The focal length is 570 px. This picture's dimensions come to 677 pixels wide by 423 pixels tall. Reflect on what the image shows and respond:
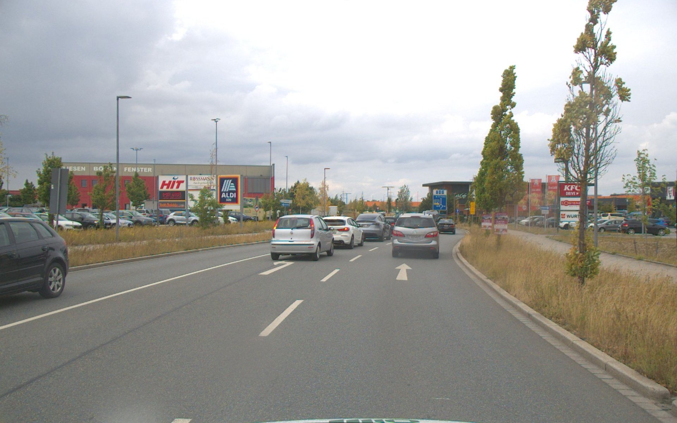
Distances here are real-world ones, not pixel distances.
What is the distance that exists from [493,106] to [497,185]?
307cm

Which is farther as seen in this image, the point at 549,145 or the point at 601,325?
the point at 549,145

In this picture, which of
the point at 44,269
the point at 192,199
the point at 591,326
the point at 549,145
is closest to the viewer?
the point at 591,326

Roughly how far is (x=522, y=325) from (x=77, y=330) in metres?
6.05

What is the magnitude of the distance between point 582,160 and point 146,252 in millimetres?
16021

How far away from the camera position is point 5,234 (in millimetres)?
9757

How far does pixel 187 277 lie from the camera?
13.7 meters

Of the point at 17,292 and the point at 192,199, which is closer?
the point at 17,292

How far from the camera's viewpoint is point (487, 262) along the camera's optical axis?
668 inches

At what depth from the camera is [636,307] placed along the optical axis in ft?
25.1

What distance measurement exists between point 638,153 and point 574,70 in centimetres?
2502

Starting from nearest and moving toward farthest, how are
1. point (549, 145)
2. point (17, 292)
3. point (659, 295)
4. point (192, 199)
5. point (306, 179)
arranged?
point (659, 295) < point (17, 292) < point (549, 145) < point (192, 199) < point (306, 179)

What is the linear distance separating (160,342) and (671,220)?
83.4 feet

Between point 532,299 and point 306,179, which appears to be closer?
point 532,299

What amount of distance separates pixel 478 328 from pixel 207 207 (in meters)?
34.5

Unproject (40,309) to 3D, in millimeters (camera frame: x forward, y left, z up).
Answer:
(9112, 4857, -1551)

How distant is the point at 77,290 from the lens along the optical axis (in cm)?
1101

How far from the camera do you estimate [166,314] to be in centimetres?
853

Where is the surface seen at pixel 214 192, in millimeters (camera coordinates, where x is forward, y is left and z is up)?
(48232, 10954, 1281)

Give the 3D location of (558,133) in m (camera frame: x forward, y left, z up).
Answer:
(10.91, -4.11, 1.36)

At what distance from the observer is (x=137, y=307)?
9.07 m

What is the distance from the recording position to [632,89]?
10.6 m

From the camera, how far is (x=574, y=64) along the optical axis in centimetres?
1056
